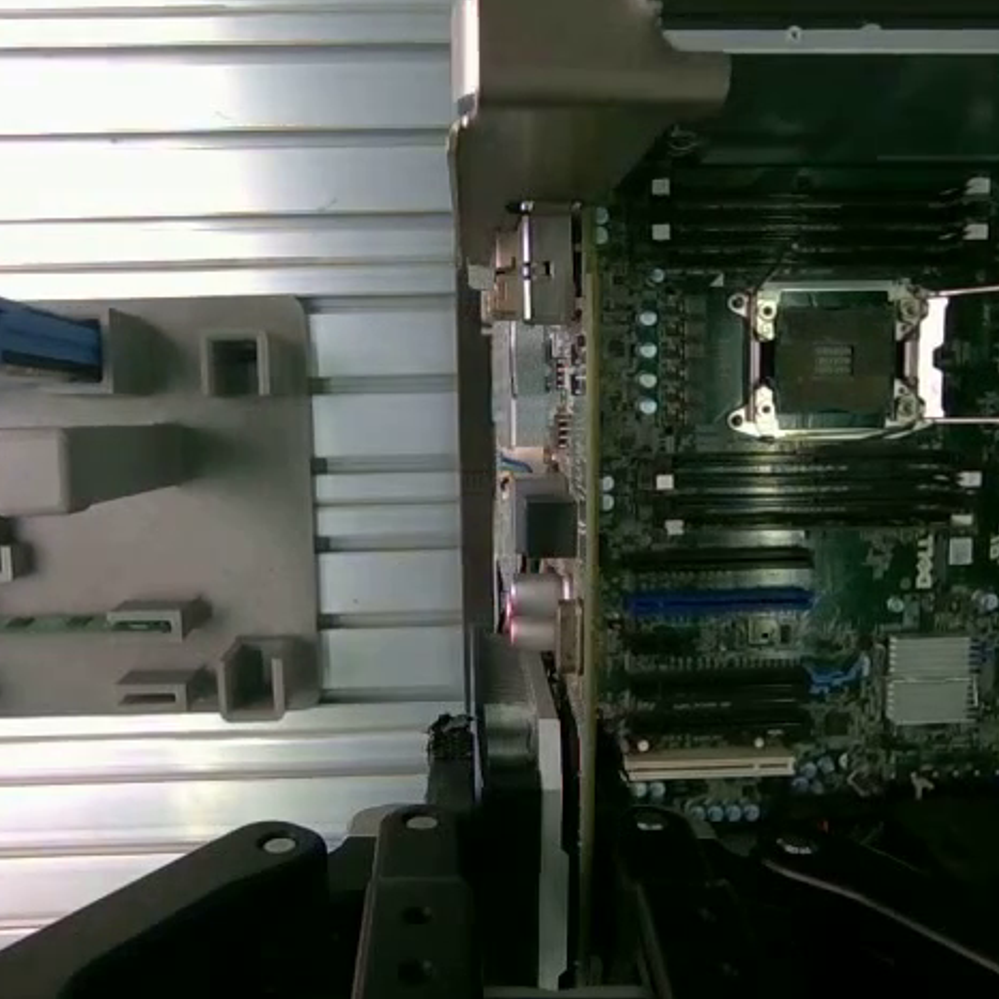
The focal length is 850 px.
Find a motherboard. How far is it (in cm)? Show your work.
Location: (828, 390)
Edges: (779, 805), (830, 167)
Apparent span = sqrt((830 - 779)^2 + (805 - 167)^2) = 640 px
True span: about 31.2 cm
Depth = focal length * true span / apparent span = 850 * 31.2 / 640 = 41.4 cm
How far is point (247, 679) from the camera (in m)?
0.41
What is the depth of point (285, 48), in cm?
40.1
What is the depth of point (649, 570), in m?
0.41
